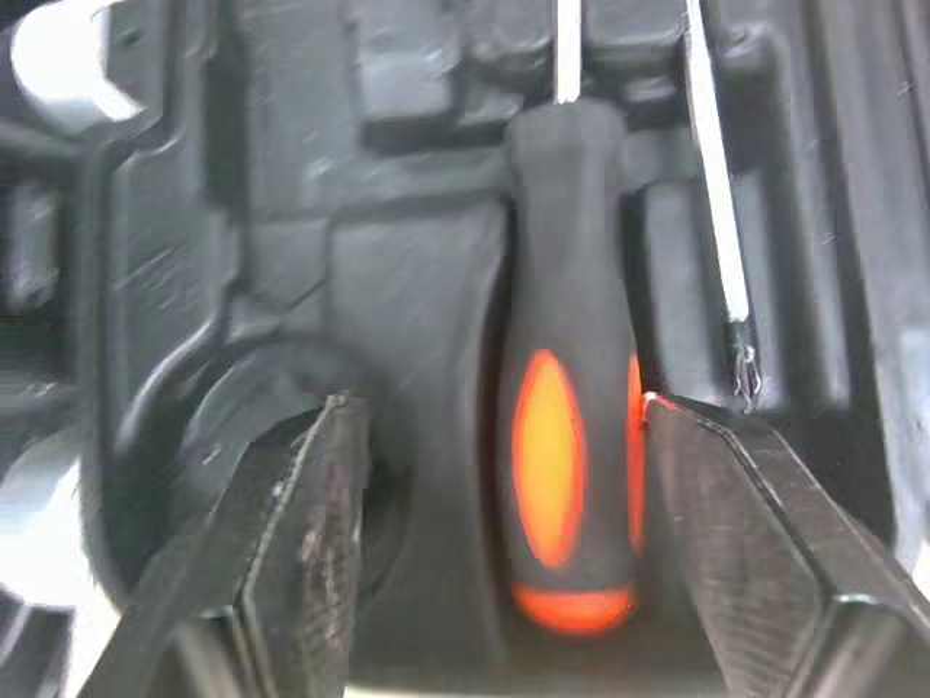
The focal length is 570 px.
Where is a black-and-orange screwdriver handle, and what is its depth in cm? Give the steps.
Position in the image: (560, 438)
Edges: (555, 104), (577, 633)
Size in pixels = √((577 - 555)² + (633 - 104)²) = 529 px
True size ≈ 8.6 cm
Depth = focal length · true size / size in pixels = 570 · 8.6 / 529 = 9.3 cm
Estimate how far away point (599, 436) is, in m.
0.09
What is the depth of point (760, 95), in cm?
9.9
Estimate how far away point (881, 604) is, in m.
0.05
